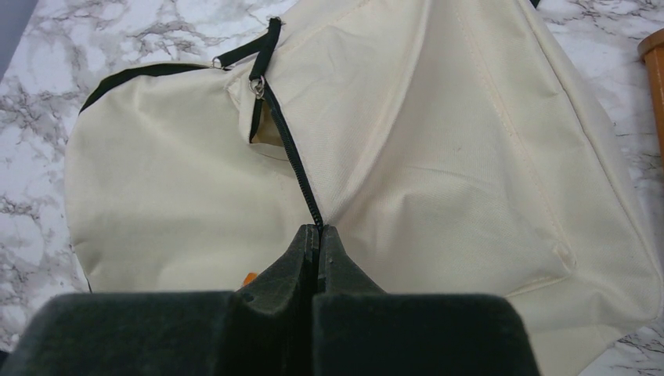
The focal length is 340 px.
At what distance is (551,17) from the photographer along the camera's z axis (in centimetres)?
30.9

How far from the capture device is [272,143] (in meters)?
0.242

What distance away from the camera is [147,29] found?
1.442 feet

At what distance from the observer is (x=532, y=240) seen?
207 mm

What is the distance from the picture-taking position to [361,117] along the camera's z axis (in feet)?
0.640

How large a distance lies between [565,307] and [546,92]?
133 millimetres

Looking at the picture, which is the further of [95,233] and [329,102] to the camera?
[95,233]

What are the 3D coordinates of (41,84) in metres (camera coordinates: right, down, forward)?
(-0.410, -0.149, 0.472)

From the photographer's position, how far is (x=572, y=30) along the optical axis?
0.302 metres

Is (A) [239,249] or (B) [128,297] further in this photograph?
(A) [239,249]

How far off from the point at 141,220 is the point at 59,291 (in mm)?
223

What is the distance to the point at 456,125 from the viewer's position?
22.8 cm

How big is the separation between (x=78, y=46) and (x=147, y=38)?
0.388 feet

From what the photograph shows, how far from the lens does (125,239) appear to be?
0.276 m

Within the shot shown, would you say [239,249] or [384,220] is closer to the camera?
[384,220]

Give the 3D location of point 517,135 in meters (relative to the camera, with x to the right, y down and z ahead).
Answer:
(0.122, -0.036, 0.224)

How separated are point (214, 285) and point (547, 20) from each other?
37.8 cm

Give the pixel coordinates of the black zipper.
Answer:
(294, 160)
